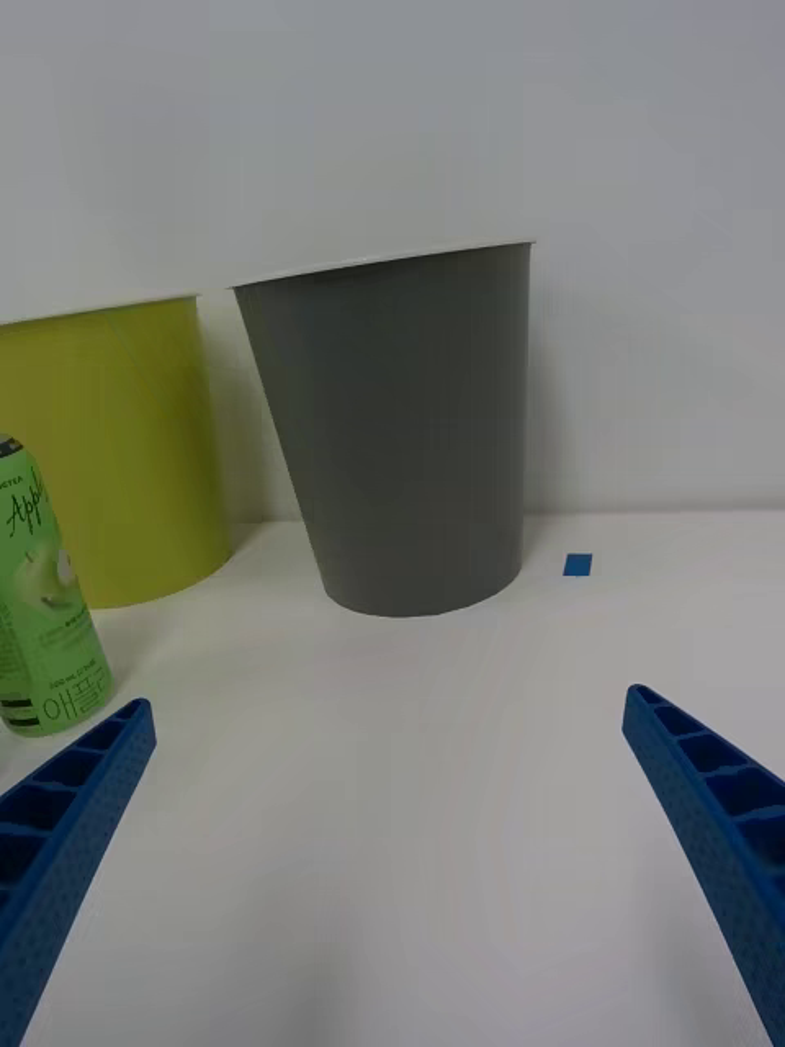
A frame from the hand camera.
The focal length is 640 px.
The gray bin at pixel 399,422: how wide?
6.4 inches
